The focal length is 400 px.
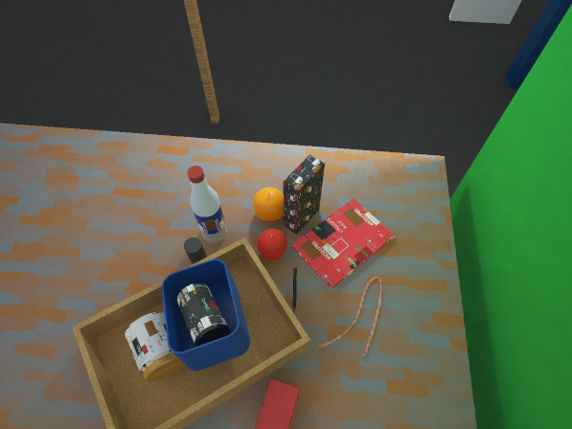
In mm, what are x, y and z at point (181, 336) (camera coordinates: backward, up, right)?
(-768, -237, -203)

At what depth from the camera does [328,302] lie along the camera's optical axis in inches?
34.23

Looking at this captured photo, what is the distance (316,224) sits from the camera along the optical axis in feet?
3.194

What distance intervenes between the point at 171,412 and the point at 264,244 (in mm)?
377

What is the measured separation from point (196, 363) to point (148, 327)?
0.121 m

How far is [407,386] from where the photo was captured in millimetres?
777

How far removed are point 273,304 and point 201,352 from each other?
21.9 centimetres

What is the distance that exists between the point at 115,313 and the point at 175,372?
16.9cm

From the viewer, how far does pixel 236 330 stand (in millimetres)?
678

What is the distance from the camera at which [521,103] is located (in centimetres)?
87.7

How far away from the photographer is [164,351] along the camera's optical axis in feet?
2.386

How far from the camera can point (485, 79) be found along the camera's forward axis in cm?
251.6

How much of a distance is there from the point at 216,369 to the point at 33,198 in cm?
64.9

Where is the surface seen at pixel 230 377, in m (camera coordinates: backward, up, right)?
(-0.784, -0.325, -0.111)

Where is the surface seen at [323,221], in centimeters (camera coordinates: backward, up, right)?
(-96.3, -1.8, 8.9)

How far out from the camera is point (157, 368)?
715mm

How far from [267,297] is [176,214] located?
31.4 cm

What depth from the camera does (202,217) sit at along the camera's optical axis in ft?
2.801
